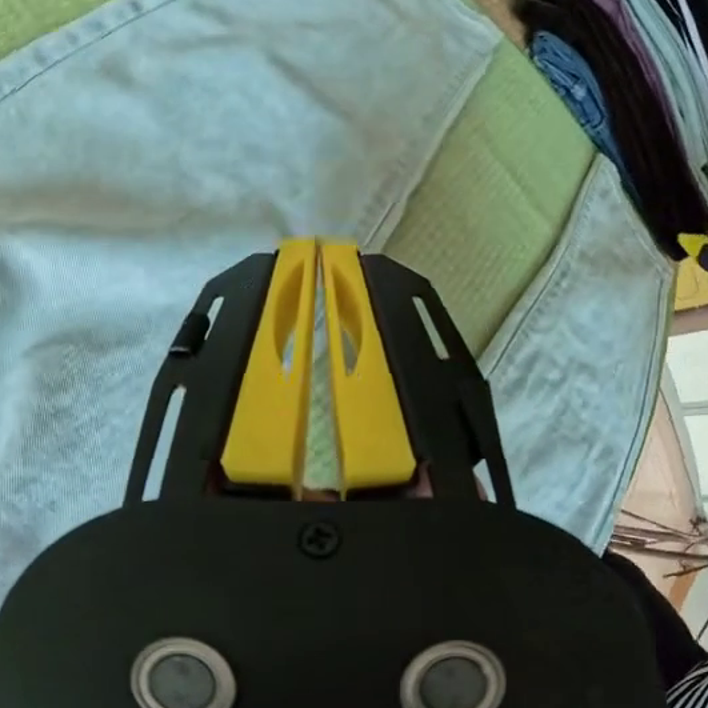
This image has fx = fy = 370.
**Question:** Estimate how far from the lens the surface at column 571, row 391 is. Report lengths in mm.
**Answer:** Around 283 millimeters

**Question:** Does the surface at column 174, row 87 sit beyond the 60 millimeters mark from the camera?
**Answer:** Yep

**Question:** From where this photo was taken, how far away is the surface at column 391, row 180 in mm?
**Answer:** Around 221 millimeters

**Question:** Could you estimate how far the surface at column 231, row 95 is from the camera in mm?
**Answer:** Around 171 millimeters

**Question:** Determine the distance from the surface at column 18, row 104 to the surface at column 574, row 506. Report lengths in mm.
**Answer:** Around 463 millimeters

